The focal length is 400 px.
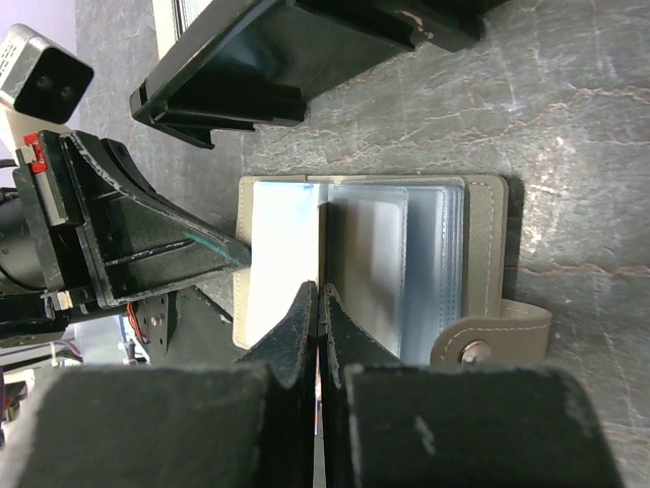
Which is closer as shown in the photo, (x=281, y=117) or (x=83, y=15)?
(x=281, y=117)

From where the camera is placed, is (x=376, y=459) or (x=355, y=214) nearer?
(x=376, y=459)

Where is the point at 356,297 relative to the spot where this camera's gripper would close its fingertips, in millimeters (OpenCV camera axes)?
(16, 4, 19)

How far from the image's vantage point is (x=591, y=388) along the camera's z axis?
0.391 ft

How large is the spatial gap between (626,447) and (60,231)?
262 mm

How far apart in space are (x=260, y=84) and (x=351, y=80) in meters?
0.042

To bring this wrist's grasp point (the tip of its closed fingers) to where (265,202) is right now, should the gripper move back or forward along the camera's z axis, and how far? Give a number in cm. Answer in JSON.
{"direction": "forward", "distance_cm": 6.6}

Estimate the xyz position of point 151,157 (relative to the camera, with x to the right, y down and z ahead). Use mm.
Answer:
(-153, -79, 353)

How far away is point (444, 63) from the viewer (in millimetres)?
143

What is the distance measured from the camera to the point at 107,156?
0.234 m

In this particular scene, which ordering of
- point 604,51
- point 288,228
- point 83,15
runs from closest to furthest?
point 604,51
point 288,228
point 83,15

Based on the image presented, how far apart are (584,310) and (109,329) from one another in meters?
0.533

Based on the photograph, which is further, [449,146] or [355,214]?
[355,214]

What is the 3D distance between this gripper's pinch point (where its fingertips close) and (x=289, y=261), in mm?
56

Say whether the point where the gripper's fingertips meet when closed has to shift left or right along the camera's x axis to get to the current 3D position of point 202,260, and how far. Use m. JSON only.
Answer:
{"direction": "left", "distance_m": 0.069}

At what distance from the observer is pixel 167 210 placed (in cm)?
22.9

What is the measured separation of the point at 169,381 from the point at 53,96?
26.6cm

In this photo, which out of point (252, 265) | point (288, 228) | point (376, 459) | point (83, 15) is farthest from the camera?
point (83, 15)

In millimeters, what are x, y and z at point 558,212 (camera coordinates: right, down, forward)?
(72, -10, 121)

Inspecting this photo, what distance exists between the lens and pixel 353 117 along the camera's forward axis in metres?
0.176

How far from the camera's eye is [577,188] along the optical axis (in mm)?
117

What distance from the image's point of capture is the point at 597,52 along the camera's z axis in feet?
0.359

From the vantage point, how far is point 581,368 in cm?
12.1

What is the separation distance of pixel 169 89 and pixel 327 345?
4.12 inches

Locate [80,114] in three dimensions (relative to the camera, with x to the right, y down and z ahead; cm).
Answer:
(-32.0, -17.3, 52.0)

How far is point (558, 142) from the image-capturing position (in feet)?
0.390

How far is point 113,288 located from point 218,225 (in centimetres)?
8.0
